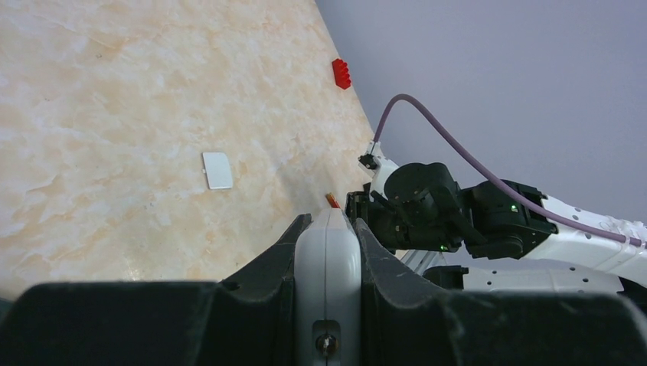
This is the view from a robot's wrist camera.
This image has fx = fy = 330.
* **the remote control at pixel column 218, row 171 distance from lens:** 42.5 cm
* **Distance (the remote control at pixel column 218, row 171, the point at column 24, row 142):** 18.7 cm
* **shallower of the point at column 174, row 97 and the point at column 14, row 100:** the point at column 14, row 100
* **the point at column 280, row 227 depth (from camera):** 47.9 cm
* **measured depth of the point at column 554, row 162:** 66.6 cm
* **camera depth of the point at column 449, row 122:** 76.6 cm
